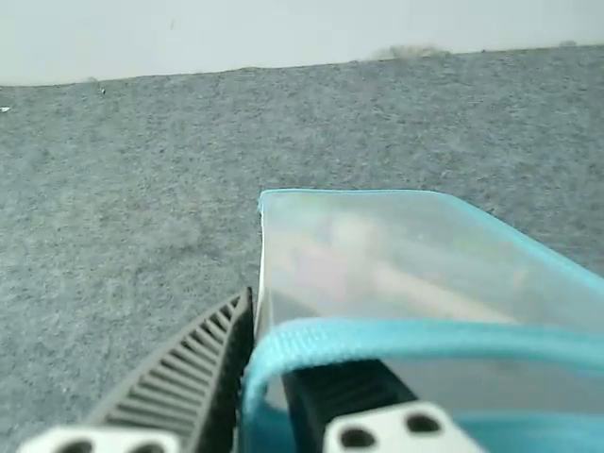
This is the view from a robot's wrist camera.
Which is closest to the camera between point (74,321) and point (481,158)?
point (74,321)

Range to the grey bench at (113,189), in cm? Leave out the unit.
35.6

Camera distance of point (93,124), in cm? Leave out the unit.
42.9

